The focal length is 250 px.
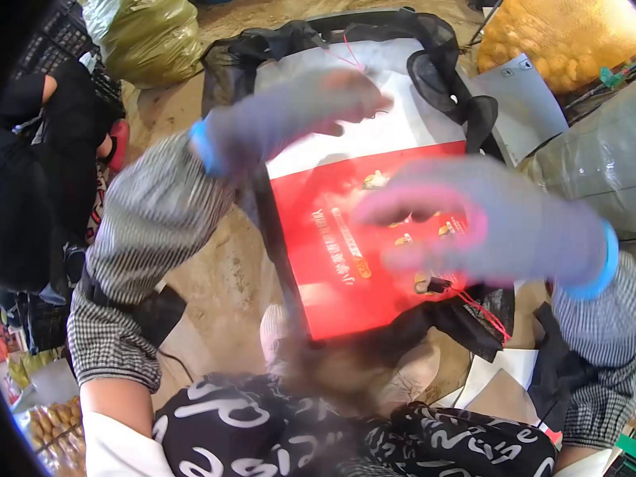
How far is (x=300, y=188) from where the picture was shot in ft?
0.938

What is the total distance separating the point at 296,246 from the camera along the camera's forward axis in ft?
0.793

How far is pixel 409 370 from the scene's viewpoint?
0.457m

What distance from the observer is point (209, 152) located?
0.457 ft

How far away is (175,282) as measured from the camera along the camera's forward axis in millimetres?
592

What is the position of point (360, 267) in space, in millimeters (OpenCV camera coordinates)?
(40, 27, 230)

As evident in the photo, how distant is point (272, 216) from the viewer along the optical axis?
0.248m

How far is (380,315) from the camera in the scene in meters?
0.203

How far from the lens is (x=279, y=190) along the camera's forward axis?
0.935 feet

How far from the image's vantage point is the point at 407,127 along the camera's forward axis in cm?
30.2

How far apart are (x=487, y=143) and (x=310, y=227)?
0.271 m

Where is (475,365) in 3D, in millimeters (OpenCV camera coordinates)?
(398, 333, 476)

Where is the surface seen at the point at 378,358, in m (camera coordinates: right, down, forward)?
(0.124, 0.257, 0.466)
